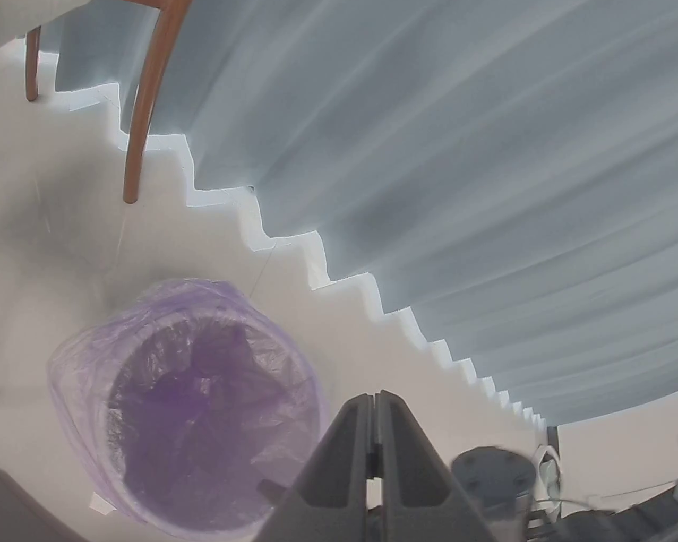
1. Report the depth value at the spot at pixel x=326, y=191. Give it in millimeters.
Roughly 474 millimeters
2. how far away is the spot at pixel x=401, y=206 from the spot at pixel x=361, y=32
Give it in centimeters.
Roughly 32 centimeters
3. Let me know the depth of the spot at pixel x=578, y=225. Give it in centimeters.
Roughly 42 centimeters
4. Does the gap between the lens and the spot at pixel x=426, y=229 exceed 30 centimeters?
Yes
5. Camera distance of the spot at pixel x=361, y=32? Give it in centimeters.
Roughly 30 centimeters
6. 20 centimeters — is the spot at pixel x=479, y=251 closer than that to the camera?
No
